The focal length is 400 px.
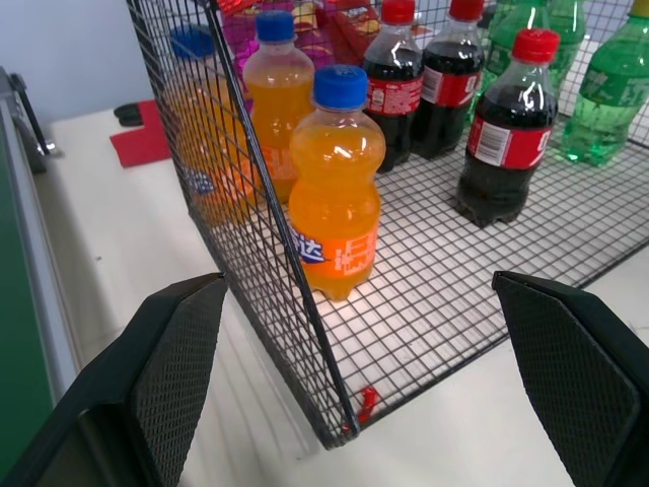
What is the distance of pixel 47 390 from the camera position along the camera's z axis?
175 mm

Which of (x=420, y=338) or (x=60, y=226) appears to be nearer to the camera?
(x=420, y=338)

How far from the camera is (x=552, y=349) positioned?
0.259 ft

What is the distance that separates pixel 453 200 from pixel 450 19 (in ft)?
0.544

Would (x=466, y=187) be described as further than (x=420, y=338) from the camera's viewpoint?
Yes

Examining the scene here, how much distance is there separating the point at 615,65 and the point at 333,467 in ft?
1.399

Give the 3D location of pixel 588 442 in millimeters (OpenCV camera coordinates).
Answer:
(46, 34, 68)

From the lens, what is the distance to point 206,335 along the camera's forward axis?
3.54 inches

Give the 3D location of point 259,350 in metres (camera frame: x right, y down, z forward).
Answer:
(-0.044, 0.070, 0.269)

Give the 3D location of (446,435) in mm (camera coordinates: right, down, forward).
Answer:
(70, 108, 226)

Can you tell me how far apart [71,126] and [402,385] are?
513 mm

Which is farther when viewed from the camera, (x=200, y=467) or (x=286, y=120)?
(x=286, y=120)

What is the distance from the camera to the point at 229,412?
239 mm

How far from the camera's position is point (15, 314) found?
205mm

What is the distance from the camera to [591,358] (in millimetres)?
67

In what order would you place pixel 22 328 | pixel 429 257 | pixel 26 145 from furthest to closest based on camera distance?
1. pixel 26 145
2. pixel 429 257
3. pixel 22 328

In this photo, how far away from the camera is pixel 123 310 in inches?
11.61

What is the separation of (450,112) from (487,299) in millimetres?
203

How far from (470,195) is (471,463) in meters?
0.216

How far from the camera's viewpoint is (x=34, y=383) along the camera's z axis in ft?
0.581

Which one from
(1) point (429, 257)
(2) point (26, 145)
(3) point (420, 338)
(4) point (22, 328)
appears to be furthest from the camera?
(2) point (26, 145)

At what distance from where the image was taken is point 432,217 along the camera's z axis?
37.3 centimetres

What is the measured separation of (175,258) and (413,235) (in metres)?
0.205
